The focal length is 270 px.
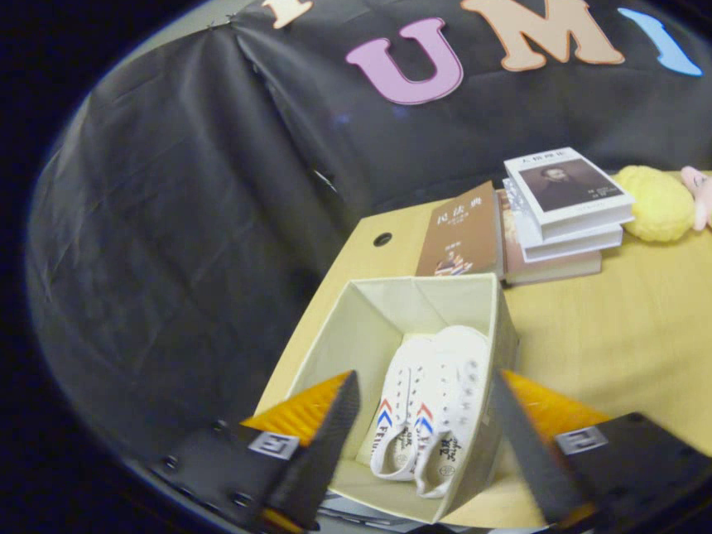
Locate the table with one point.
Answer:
(680, 337)

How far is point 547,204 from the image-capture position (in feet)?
1.06

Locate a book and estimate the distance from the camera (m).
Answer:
[460,233], 0.473 m

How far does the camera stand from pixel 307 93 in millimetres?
767

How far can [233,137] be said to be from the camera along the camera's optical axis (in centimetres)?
75.9

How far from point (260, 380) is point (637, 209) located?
3.554 ft

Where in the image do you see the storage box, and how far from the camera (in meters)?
(357, 329), 0.350 meters

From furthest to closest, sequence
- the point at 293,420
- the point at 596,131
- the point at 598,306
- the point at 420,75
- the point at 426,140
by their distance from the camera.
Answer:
the point at 426,140 → the point at 420,75 → the point at 596,131 → the point at 598,306 → the point at 293,420

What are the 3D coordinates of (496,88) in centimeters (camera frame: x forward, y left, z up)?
(50.4, -32.6, 56.5)

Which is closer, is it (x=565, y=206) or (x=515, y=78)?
(x=565, y=206)

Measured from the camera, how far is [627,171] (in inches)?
10.97

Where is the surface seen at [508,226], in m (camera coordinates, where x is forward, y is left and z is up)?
(0.433, -0.273, 0.089)

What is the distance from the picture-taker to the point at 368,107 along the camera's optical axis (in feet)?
2.44

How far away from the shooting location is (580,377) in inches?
8.71

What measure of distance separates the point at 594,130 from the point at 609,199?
42.8cm

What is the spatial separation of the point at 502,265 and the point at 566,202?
154 millimetres

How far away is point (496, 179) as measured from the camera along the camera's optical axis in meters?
0.73

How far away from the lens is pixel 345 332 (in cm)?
33.5

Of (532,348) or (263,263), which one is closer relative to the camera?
(532,348)

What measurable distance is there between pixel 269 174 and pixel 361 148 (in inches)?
13.13

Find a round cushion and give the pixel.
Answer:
(654, 204)
